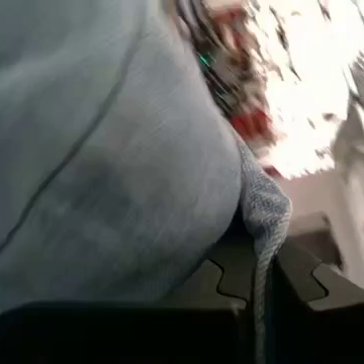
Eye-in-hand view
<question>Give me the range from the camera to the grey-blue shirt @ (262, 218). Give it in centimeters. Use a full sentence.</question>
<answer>Measured from the camera, the grey-blue shirt @ (262, 218) is 8.8 cm away.</answer>
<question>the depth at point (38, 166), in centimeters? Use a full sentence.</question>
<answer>Point (38, 166) is at a depth of 8.2 cm.</answer>
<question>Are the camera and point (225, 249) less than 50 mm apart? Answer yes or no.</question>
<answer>No.</answer>
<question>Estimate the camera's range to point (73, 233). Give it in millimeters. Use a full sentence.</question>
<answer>The distance from the camera to point (73, 233) is 84 mm.</answer>
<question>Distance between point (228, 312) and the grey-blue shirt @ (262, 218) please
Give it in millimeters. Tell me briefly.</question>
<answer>Straight-line distance, point (228, 312) to the grey-blue shirt @ (262, 218): 58 mm.</answer>
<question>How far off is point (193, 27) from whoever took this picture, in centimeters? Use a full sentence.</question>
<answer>In this image, the depth of point (193, 27) is roughly 325.3 cm.</answer>
